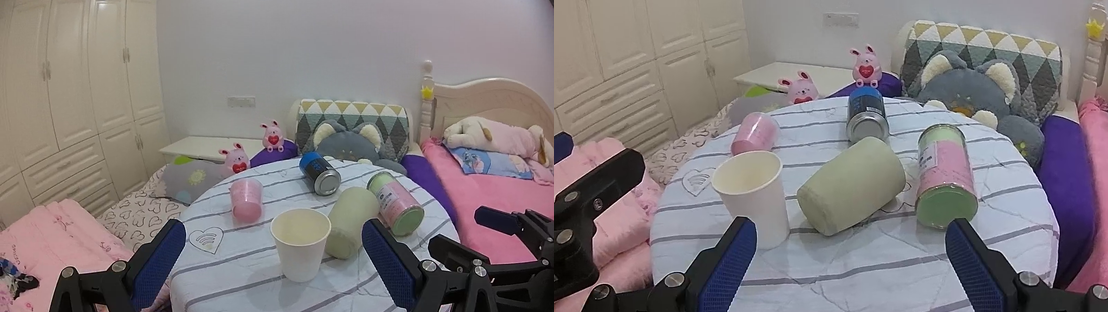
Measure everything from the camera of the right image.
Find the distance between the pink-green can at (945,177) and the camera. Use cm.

The pink-green can at (945,177) sits about 26.8 cm away.

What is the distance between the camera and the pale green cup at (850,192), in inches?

The depth is 11.0 in.

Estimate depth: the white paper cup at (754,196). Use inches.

About 9.3 in.

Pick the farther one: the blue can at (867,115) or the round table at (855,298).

Probably the blue can.

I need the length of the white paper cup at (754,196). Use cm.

Roughly 10.2 cm at its longest.

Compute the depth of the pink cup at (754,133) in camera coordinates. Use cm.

Looks like 40.4 cm.

